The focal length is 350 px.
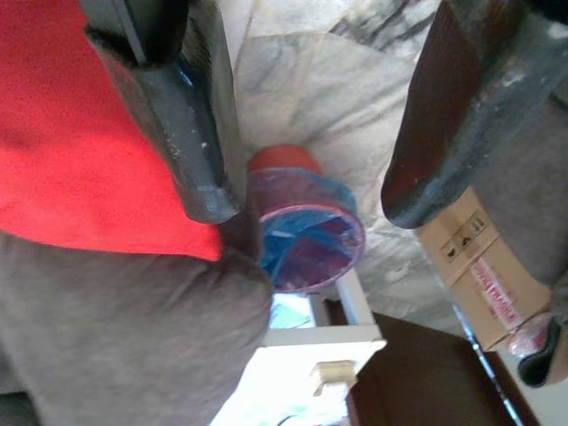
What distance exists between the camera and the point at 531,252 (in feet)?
1.81

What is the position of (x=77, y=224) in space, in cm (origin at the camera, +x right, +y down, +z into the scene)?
(-14.6, 0.5, 24.2)

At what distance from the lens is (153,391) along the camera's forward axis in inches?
13.18

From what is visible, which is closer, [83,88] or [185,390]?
[83,88]

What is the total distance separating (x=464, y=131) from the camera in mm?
61

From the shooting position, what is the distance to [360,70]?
732 mm

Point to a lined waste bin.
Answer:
(305,234)

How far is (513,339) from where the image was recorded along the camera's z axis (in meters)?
0.75

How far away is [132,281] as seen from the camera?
0.910 ft

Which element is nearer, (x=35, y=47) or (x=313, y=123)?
(x=35, y=47)

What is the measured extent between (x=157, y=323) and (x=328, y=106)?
24.96 inches

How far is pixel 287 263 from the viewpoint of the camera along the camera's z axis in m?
0.82

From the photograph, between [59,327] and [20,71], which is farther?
[59,327]

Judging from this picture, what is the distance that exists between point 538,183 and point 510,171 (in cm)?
5.6

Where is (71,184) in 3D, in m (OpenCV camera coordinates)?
(-0.143, -0.022, 0.231)

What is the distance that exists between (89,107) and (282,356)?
72.8cm

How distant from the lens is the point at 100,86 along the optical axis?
252 mm
